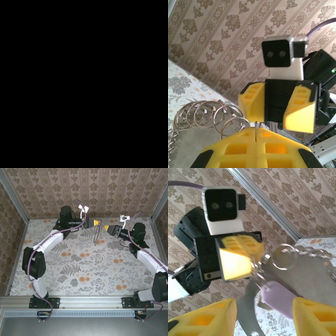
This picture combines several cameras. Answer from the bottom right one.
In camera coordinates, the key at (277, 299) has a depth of 4.8 inches.
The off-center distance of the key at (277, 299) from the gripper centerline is 0.5 inches to the right.
